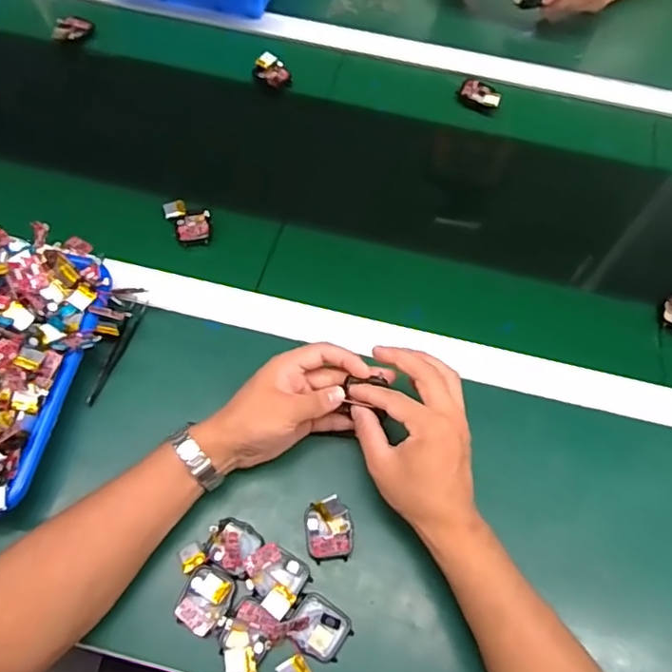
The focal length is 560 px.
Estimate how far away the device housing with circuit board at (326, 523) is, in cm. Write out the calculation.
Edges: (330, 495), (330, 559)
Real size across the line of sight ≈ 5.4 cm
Apparent size = 559 − 495 = 64 px
Depth = focal length × real size / apparent size = 560 × 5.4 / 64 = 47.2 cm
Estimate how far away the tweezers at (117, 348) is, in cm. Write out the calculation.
Edges: (139, 304), (88, 406)
Real size across the line of sight ≈ 10.8 cm
Apparent size = √((139 − 88)² + (406 − 304)²) = 114 px
Depth = focal length × real size / apparent size = 560 × 10.8 / 114 = 53.1 cm
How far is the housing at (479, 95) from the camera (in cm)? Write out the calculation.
Edges: (459, 87), (499, 105)
Real size across the line of sight ≈ 5.6 cm
Apparent size = √((499 − 459)² + (105 − 87)²) = 44 px
Depth = focal length × real size / apparent size = 560 × 5.6 / 44 = 71.3 cm
